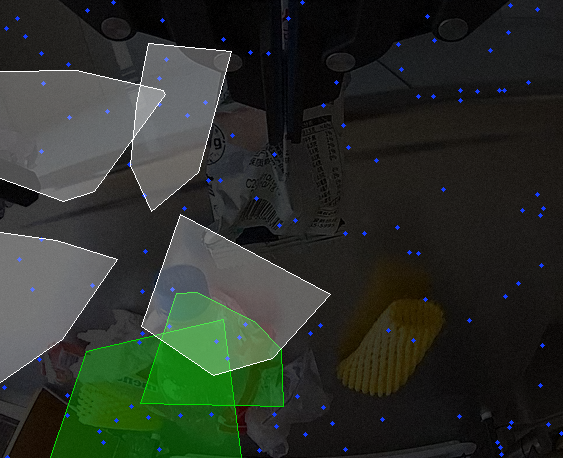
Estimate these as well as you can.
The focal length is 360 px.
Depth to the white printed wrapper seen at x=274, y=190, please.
Around 132mm.
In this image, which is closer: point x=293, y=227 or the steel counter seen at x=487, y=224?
Point x=293, y=227.
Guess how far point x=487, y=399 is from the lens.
Around 296mm.
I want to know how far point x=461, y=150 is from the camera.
Around 159mm.
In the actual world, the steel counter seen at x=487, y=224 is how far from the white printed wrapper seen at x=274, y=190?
Around 130mm.
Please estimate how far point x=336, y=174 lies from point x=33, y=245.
Around 221mm.
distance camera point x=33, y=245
Around 218mm.
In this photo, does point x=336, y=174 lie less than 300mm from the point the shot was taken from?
Yes.
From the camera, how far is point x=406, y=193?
Around 175mm.
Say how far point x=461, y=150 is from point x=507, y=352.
Around 201mm.
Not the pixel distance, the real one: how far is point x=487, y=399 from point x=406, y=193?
Around 273mm.
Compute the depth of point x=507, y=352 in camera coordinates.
Around 250mm.
